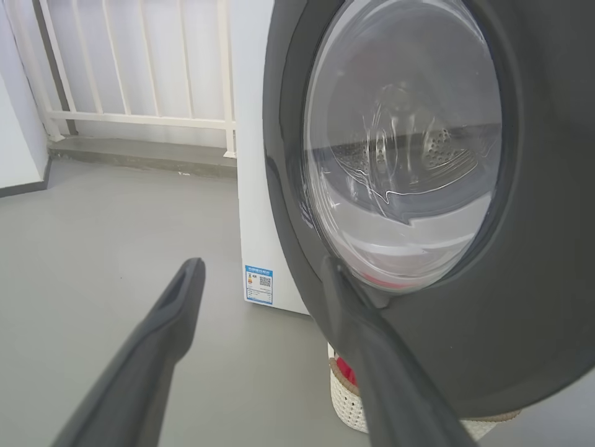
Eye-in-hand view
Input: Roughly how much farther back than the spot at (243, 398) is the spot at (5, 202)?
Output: Estimated 59.6 centimeters.
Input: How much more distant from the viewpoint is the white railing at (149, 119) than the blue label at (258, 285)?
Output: It's 67.5 centimeters deeper.
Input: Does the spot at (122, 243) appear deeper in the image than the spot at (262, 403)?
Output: Yes
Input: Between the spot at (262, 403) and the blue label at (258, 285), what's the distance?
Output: approx 24.3 centimeters
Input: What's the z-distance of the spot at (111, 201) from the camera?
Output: About 119.5 centimeters from the camera.
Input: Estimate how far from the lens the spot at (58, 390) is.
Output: 53.6 centimeters or so.
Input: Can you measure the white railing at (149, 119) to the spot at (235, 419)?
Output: Roughly 136.0 centimeters in a straight line.
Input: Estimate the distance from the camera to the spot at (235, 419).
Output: Maybe 53.3 centimeters.
